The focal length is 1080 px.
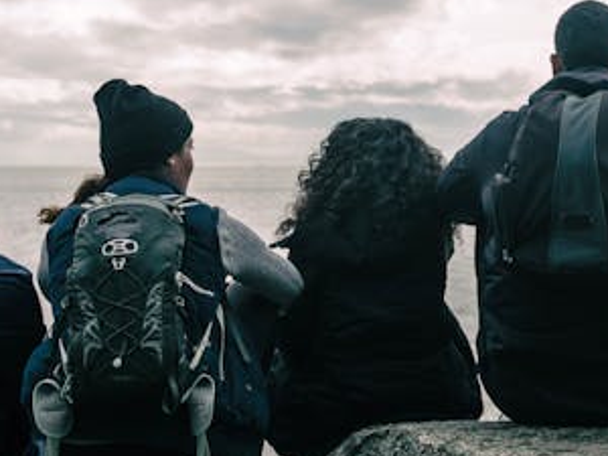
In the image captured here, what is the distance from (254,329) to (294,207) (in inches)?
32.9

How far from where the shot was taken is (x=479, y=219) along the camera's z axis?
5.89 meters

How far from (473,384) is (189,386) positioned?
227 cm

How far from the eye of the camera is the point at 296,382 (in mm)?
6695

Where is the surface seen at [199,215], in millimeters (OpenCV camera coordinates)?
(-510, -63, 5447)

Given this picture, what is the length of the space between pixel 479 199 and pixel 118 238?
1947 mm

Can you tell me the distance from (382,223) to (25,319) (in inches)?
79.0

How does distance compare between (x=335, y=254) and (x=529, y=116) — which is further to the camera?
(x=335, y=254)

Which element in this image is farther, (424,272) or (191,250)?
(424,272)

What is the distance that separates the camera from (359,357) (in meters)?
6.51

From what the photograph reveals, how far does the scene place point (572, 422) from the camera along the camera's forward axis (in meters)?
5.77

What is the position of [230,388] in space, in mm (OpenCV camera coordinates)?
(-366, 807, 5609)

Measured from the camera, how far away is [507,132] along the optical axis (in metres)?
5.67

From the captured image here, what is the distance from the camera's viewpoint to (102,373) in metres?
5.07

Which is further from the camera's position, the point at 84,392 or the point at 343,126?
the point at 343,126

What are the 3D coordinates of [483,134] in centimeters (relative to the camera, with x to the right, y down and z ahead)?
(97, -50, 576)

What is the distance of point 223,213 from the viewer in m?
5.63

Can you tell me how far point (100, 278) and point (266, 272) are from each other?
0.95m

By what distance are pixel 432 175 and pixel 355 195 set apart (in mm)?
470

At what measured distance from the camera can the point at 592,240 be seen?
5146 millimetres

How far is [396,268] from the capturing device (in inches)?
249
